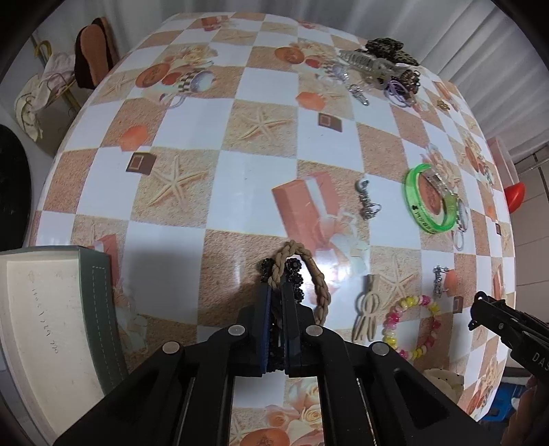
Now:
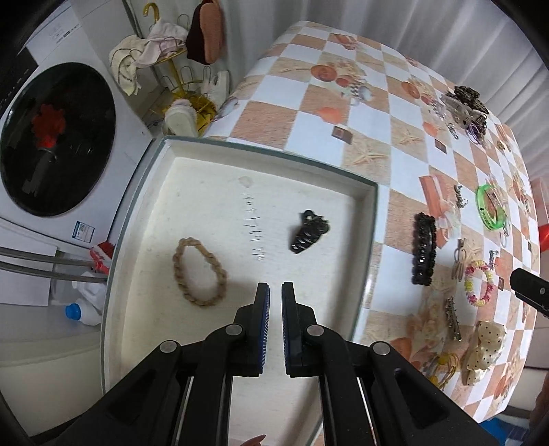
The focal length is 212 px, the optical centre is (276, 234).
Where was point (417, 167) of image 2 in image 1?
[272, 172]
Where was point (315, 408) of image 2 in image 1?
out of view
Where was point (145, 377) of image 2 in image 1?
on the gripper
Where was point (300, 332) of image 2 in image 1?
on the gripper
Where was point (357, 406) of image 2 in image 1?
on the gripper
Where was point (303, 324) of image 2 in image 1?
on the gripper
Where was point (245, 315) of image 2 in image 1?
on the gripper
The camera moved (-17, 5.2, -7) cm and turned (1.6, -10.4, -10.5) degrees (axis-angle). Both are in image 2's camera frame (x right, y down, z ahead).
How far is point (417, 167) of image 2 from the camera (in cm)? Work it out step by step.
In image 1: (272, 172)
Lens distortion: too large to triangulate
Estimated depth ≈ 25.3 cm
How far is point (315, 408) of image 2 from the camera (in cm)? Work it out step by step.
In image 1: out of view, so can't triangulate
Estimated depth ≈ 16.7 cm
